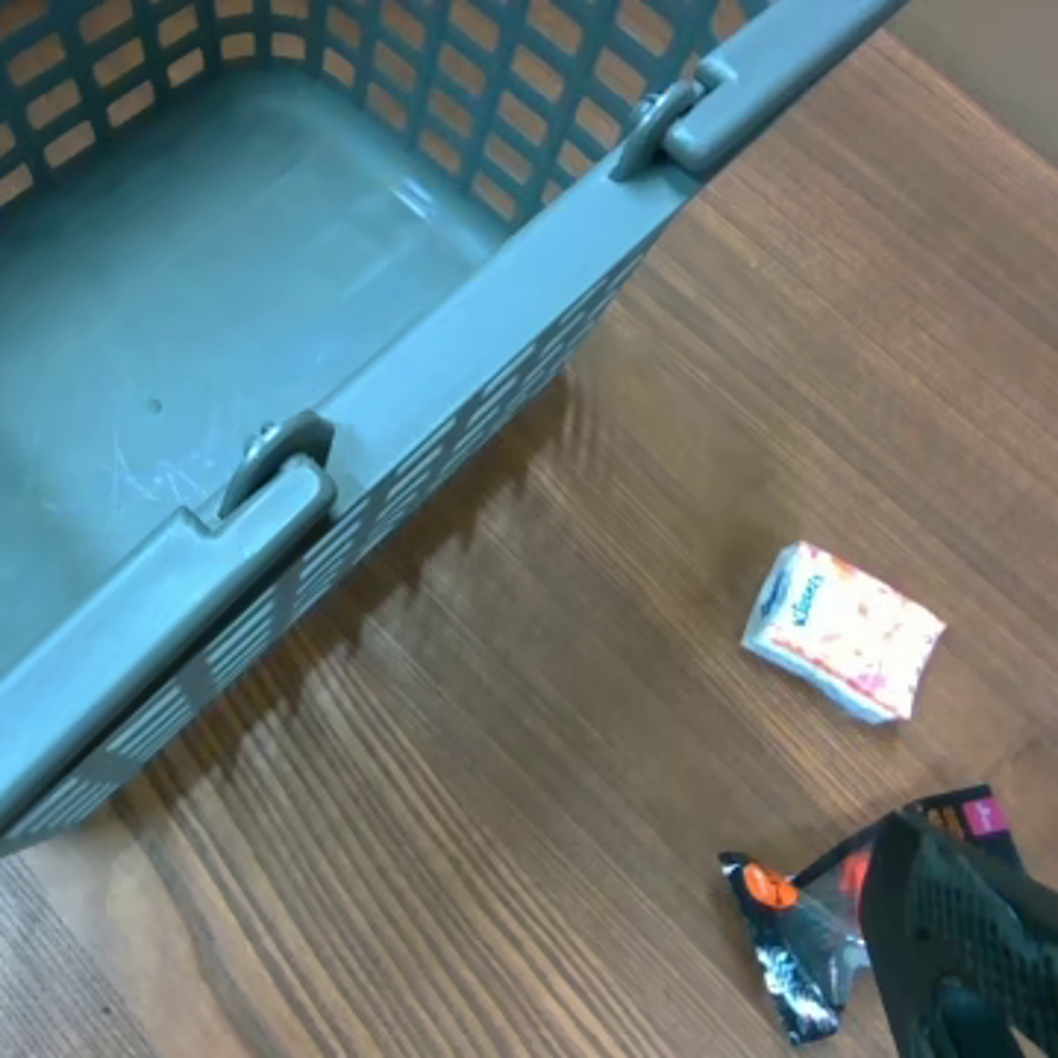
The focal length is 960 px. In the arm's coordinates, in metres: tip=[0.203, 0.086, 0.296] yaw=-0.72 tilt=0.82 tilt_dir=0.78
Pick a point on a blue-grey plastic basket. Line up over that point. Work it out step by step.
Blue-grey plastic basket: at (13, 312)
Where the gripper would land: (322, 885)
Offset right in the image ~ -0.148 m
Offset up in the image ~ 0.237 m
Image right, in the arm's axes = (cos(yaw), sin(yaw)) = (cos(-0.72), sin(-0.72)) = (0.752, -0.659)
Image up, in the arm's axes = (-sin(yaw), cos(yaw)) = (0.659, 0.752)
Move = offset right * image right + offset up * image up = -0.148 * (0.752, -0.659) + 0.237 * (0.659, 0.752) = (0.045, 0.276) m
Target = tip + move = (0.203, 0.086) + (0.045, 0.276) = (0.248, 0.362) m
Length of the move = sqrt(0.045**2 + 0.276**2) = 0.280 m
Lined up already (within 0.02 m)? 0.280 >= 0.02, so no
